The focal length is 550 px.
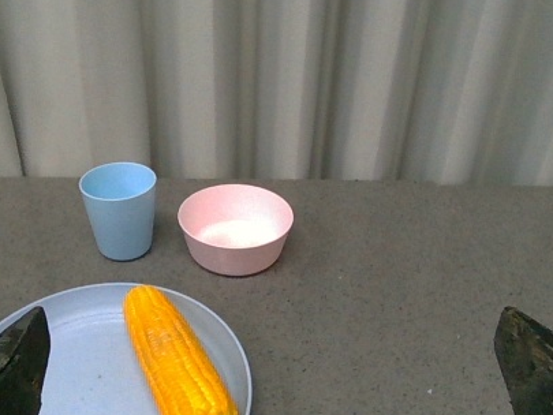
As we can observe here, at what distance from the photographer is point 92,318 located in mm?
471

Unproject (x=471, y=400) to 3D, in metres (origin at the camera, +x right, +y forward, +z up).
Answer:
(0.150, 0.439, -0.149)

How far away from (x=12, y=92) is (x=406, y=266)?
20.33 inches

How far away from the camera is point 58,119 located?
2.195 ft

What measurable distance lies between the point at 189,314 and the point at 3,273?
215 millimetres

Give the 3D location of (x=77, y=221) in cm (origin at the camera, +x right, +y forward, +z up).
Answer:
(-23.3, 61.7, -1.7)

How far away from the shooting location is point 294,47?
2.164 ft

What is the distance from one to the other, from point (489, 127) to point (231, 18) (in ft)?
1.196

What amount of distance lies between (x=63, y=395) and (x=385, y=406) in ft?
0.812

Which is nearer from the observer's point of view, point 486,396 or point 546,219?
point 486,396

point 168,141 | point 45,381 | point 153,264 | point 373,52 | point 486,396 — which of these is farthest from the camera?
point 168,141

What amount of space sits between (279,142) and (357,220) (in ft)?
0.508

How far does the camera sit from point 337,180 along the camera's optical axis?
0.738 metres

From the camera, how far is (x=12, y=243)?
0.574 metres

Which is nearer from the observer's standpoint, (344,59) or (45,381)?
(45,381)

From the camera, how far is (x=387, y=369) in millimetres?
458

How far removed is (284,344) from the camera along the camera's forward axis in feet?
1.554

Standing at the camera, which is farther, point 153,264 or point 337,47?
point 337,47

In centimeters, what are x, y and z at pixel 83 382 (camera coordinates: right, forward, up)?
(-15.2, 41.7, -13.9)

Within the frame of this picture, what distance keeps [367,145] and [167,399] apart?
0.463m

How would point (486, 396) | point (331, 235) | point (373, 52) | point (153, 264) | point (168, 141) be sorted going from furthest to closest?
point (168, 141), point (373, 52), point (331, 235), point (153, 264), point (486, 396)

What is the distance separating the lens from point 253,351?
1.531 ft

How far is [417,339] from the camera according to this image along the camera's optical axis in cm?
49.0
